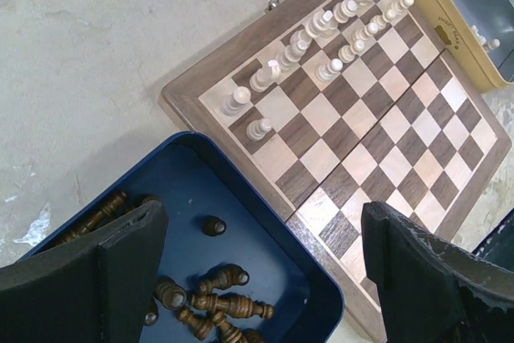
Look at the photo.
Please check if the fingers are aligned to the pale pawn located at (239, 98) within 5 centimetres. No.
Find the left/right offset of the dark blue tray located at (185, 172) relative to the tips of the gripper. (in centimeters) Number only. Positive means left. +7.5
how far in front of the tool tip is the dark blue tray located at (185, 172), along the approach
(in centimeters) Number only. 11.3
